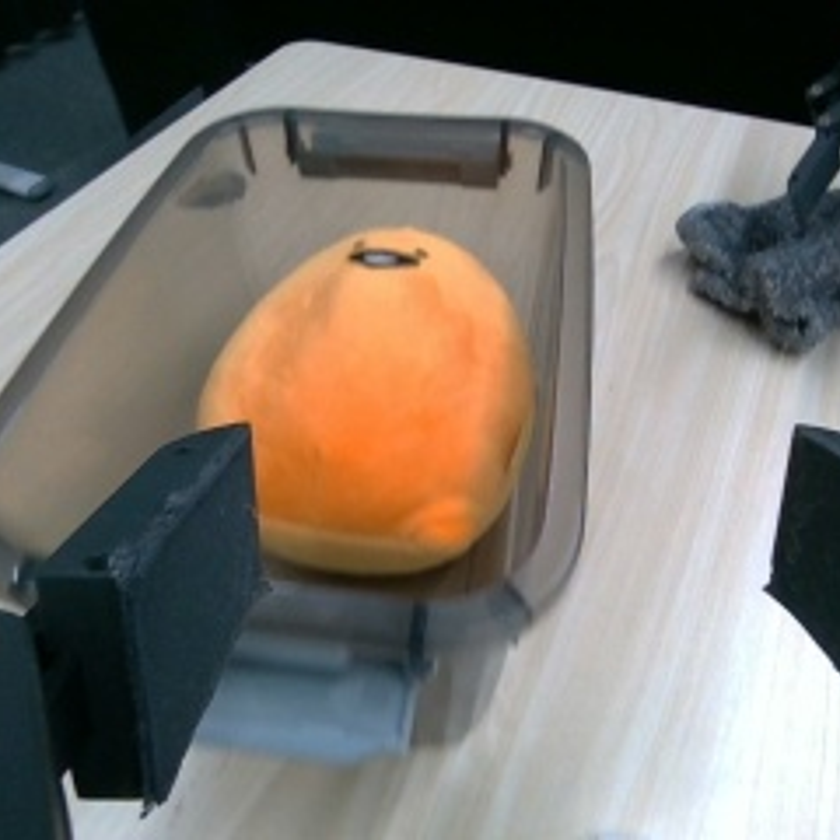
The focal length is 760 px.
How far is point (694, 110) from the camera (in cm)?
59.1
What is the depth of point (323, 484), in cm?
24.8
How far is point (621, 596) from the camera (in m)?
0.312
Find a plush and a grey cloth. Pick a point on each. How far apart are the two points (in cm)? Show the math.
Plush: pixel (372, 369), depth: about 25.3 cm
Grey cloth: pixel (820, 274), depth: about 39.2 cm
Difference in the image plane: about 22.5 cm
Depth difference = 39.2 - 25.3 = 13.9 cm
Distance = sqrt(difference in the image plane^2 + depth difference^2) = sqrt(22.5^2 + 13.9^2) = 26.4 cm
